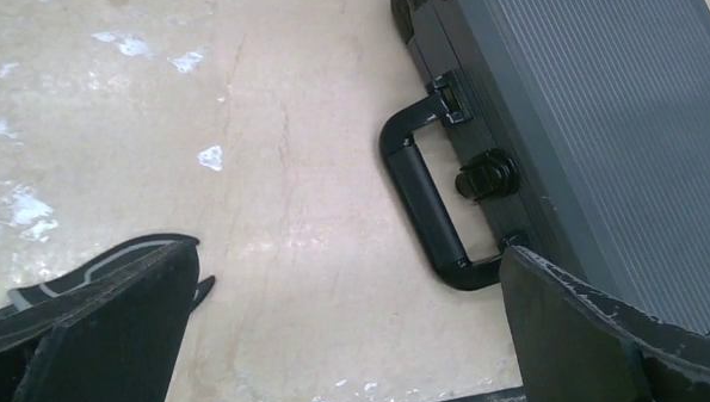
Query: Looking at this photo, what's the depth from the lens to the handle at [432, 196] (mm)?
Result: 365 millimeters.
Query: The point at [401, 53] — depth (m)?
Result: 0.402 meters.
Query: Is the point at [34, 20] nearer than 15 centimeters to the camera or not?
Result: Nope.
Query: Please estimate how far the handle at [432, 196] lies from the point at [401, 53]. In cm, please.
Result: 12.1 centimeters.
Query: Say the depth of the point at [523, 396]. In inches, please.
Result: 15.3 inches.
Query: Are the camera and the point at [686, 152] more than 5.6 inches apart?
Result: Yep.
